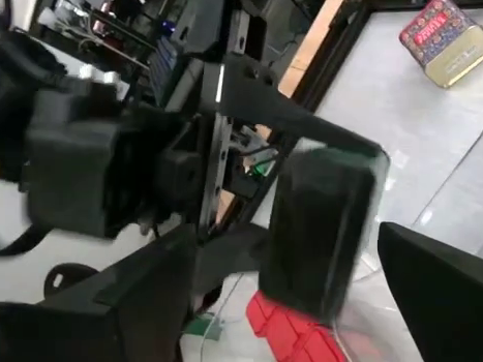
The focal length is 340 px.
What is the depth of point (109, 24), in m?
2.73
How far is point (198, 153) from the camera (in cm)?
17.0
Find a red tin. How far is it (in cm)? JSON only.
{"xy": [445, 33], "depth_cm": 35.7}
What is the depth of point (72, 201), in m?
0.13
